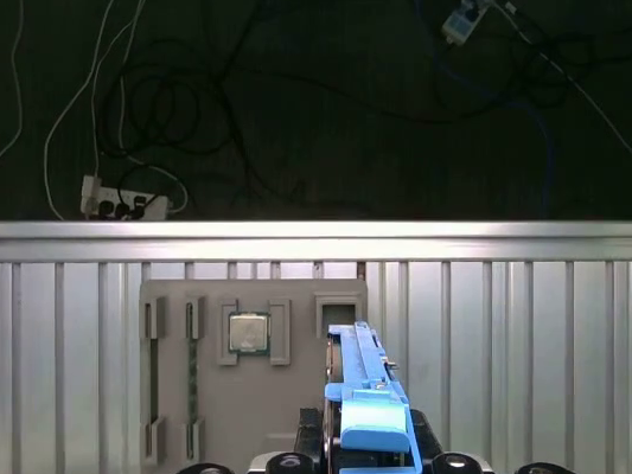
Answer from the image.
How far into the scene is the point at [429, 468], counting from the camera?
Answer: 11.3 cm.
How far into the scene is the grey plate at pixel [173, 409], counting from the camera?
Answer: 42.6 cm.
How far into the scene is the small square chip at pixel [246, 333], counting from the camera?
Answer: 41.7 cm.
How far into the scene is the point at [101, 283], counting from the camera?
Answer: 44.3 cm.
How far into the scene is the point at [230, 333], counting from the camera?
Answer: 41.7 cm.
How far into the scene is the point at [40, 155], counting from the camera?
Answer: 131.1 cm.
